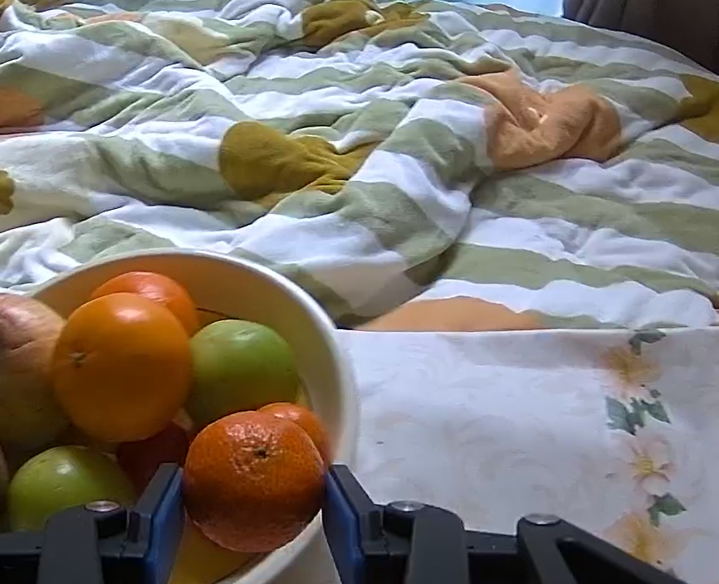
<question>whats closer to the camera pixel column 628, row 477 or pixel column 219, row 266
(A) pixel column 219, row 266
(B) pixel column 628, row 477</question>
<answer>(B) pixel column 628, row 477</answer>
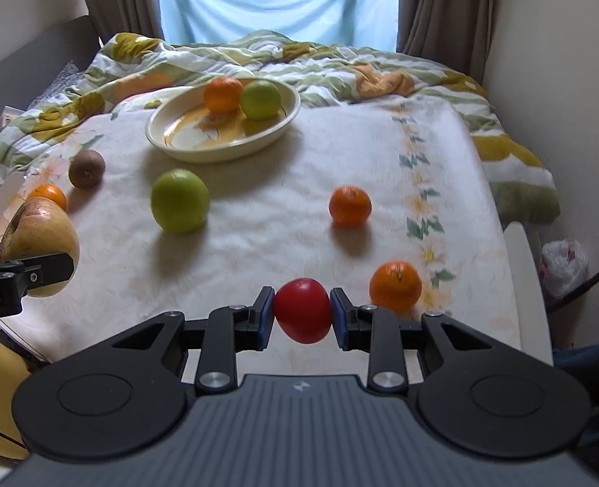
<question>whats closer to the camera pixel column 56, row 263 or pixel column 447, row 30
(A) pixel column 447, row 30
(B) pixel column 56, row 263</question>
<answer>(B) pixel column 56, row 263</answer>
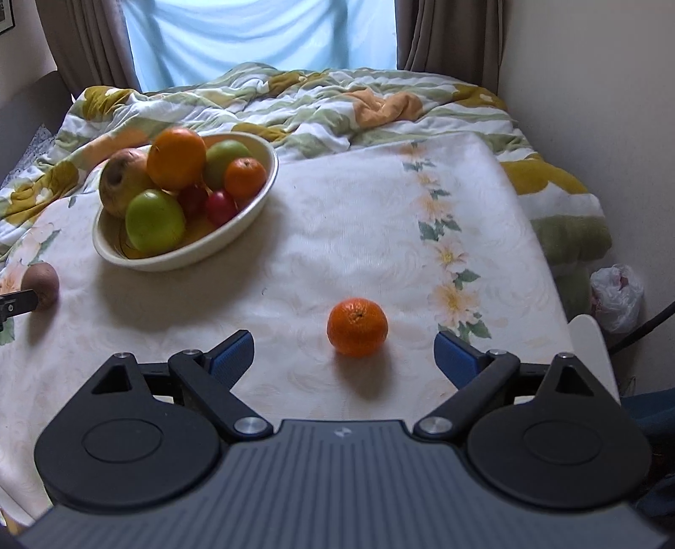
<question>whats closer to the camera pixel column 456, row 87 or pixel column 339, row 344
(A) pixel column 456, row 87
(B) pixel column 339, row 344</question>
<answer>(B) pixel column 339, row 344</answer>
